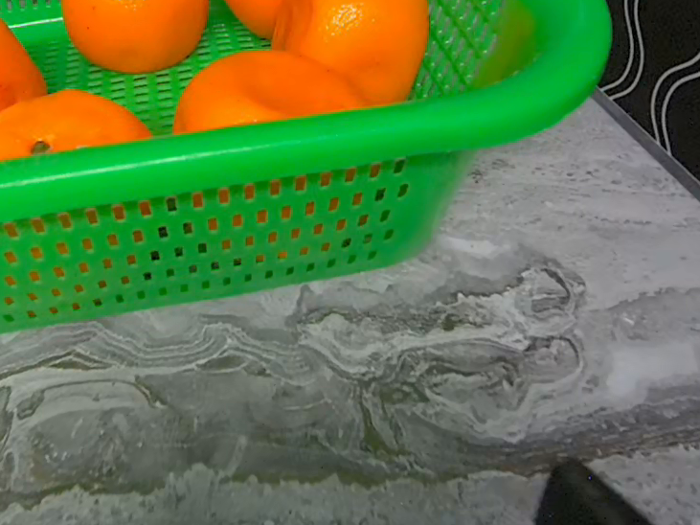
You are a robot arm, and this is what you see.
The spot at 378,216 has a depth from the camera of 8.3 inches.
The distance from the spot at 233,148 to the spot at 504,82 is 2.9 inches.
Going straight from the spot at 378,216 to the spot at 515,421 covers 2.9 inches.
